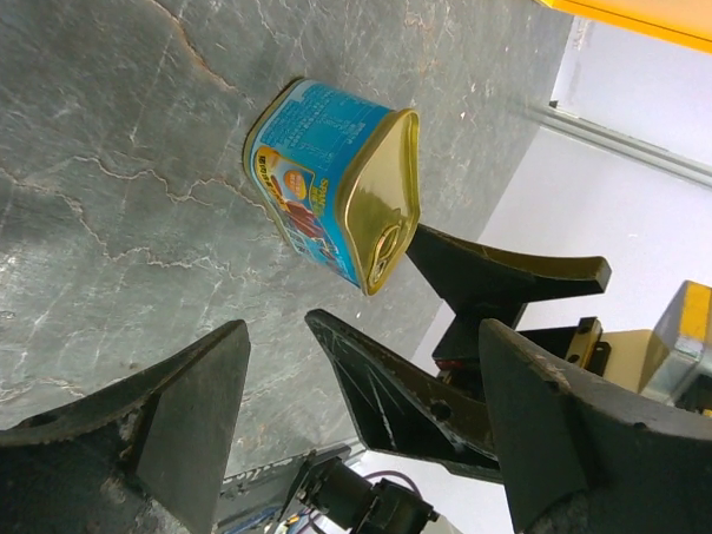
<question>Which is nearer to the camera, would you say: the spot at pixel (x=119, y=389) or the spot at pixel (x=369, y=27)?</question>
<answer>the spot at pixel (x=119, y=389)</answer>
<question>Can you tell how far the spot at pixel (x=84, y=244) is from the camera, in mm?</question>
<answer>approximately 138 mm</answer>
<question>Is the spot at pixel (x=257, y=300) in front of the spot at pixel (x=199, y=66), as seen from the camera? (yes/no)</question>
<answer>no</answer>
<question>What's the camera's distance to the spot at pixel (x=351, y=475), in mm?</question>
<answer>approximately 562 mm</answer>
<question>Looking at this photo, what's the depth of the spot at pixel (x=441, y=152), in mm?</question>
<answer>approximately 409 mm</answer>
